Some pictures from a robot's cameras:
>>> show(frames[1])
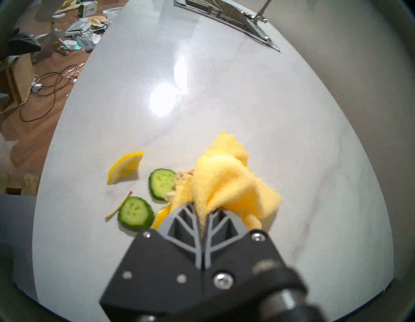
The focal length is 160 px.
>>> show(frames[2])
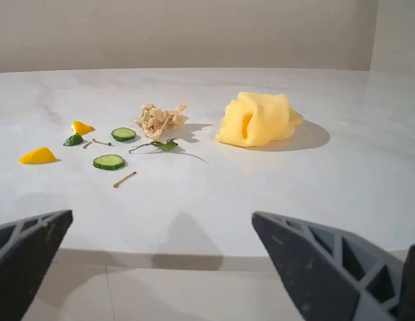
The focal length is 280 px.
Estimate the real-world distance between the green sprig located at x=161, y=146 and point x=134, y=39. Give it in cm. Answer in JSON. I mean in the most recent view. {"value_cm": 86}
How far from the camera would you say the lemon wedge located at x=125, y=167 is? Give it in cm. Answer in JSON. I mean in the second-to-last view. {"value_cm": 13}
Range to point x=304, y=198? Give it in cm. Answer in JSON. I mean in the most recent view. {"value_cm": 21}
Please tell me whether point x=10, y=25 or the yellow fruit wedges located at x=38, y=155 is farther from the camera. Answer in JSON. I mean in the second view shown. {"value": "point x=10, y=25"}
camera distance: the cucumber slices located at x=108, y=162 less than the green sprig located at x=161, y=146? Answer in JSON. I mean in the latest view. {"value": true}
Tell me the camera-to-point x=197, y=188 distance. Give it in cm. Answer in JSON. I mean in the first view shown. {"value_cm": 10}
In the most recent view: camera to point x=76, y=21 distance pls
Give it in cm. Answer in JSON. {"value_cm": 93}
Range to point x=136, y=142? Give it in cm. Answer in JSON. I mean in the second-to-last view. {"value_cm": 15}
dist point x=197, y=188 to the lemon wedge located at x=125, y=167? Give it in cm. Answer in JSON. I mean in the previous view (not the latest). {"value_cm": 7}
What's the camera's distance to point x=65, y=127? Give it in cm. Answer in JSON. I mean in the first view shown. {"value_cm": 13}
